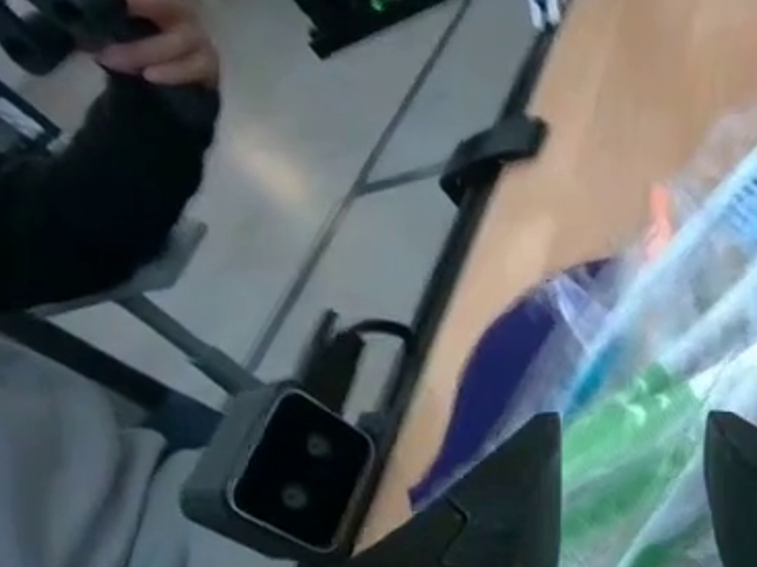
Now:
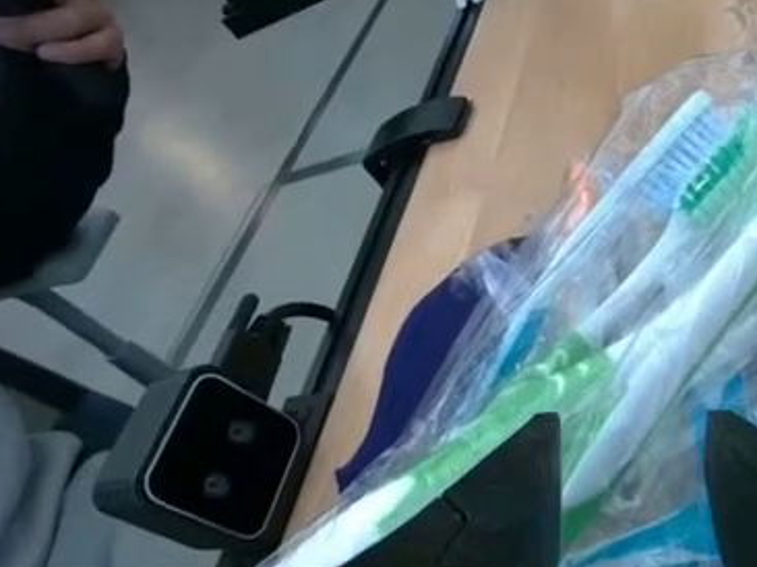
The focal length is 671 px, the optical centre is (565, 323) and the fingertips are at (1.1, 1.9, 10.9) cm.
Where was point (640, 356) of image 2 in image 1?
[725, 391]
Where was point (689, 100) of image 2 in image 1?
out of view
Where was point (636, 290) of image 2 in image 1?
[721, 322]
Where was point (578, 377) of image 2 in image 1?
[658, 408]
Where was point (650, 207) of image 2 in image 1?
[738, 238]
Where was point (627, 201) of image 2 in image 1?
[713, 230]
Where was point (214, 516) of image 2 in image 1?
[290, 528]
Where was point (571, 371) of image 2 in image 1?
[651, 401]
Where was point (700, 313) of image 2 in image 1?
out of view
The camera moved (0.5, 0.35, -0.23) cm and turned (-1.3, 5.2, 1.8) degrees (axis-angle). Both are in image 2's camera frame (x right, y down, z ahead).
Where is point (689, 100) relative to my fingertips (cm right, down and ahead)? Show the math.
Same point in image 1: out of view, so can't triangulate
Estimated depth: about 14.8 cm
Right of the camera = (x - centre x) * depth / focal length = (689 - 565) * 14.8 / 671 = 2.7 cm
Down from the camera = (y - centre y) * depth / focal length = (100 - 323) * 14.8 / 671 = -4.9 cm
From the fingertips = (right, down, depth) - fingertips = (2.7, -4.9, 14.8) - (1.1, 1.9, 10.9) = (1.6, -6.8, 3.9) cm
Is that point where the fingertips would close? no
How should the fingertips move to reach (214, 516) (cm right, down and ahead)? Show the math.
Same point in image 1: (290, 528)
Lens distortion: small
With the camera's turn undone = (290, 528) rotated by (1.3, -5.2, -1.8) degrees = (225, 530)
Disparity in y = 530 - 516 = 14 px
Pixels from centre = 530 - 323 = 207 px
Depth = (focal length * move down - pixels from centre * move ahead) / disparity = (671 * 0.35 - 207 * (-0.23)) / 14 = (234.85 - (-47.61)) / 14 = 282.46 / 14 = 20.2 cm
Right of the camera: about -10.7 cm
Down from the camera: about 5.9 cm
From the fingertips = (right, down, depth) - fingertips = (-10.7, 5.9, 20.2) - (1.1, 1.9, 10.9) = (-11.8, 4.0, 9.3) cm
Is that point where the fingertips would close? no
